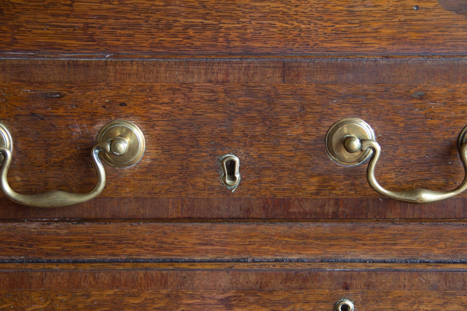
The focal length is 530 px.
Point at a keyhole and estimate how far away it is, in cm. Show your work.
Location: (230, 170)
Endpoints: (229, 154), (231, 186)
Size in the image = √((231 − 229)² + (186 − 154)²) = 32 px
Actual size ≈ 2.4 cm
Distance = focal length × actual size / size in the image = 530 × 2.4 / 32 = 39.8 cm
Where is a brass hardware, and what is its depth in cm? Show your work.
Location: (346, 139)
Endpoints: (338, 162), (358, 118)
Size in the image = √((358 − 338)² + (162 − 118)²) = 48 px
Actual size ≈ 3.6 cm
Distance = focal length × actual size / size in the image = 530 × 3.6 / 48 = 39.8 cm
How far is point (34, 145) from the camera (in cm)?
39.9
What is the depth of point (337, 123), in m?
0.398
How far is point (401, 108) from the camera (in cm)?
39.9
